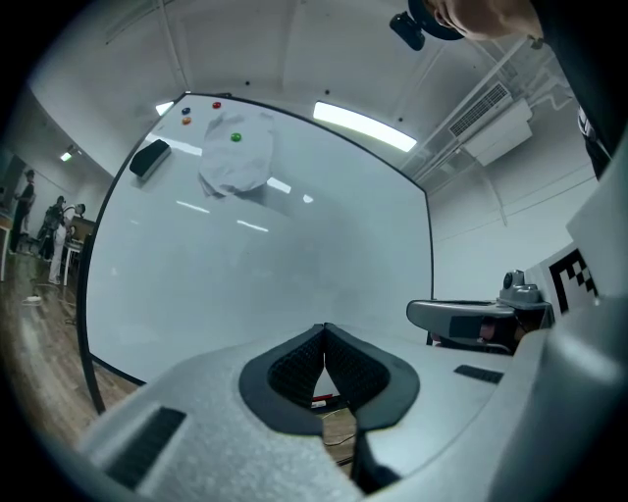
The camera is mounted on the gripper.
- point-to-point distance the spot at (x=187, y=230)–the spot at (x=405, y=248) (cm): 69
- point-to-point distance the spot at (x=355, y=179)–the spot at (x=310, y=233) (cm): 27
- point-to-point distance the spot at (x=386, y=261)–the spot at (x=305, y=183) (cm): 36
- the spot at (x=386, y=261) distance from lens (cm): 48
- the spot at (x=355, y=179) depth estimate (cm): 49
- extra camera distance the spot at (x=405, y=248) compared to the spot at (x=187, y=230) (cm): 27
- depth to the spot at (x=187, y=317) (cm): 24
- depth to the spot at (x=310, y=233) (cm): 38
